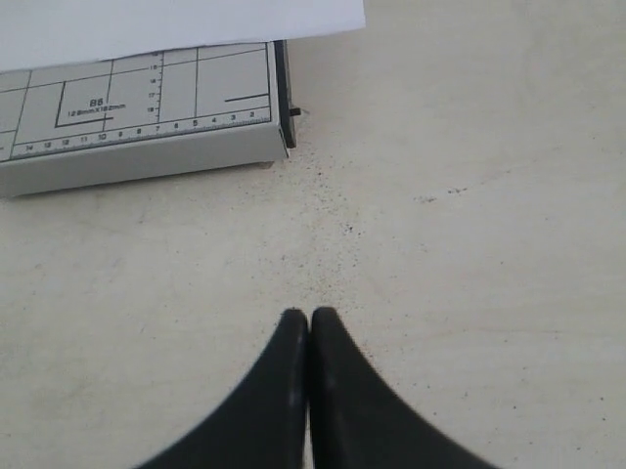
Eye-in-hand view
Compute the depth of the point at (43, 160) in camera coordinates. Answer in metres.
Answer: 0.259 m
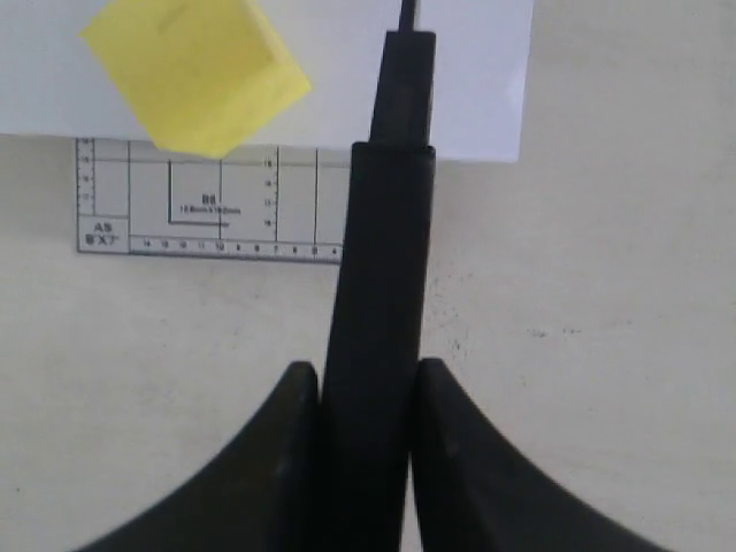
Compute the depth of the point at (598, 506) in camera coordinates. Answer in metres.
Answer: 0.305 m
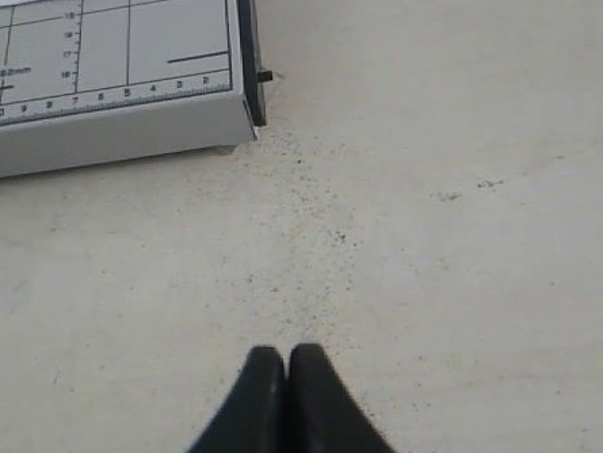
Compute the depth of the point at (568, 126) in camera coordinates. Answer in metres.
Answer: 0.263 m
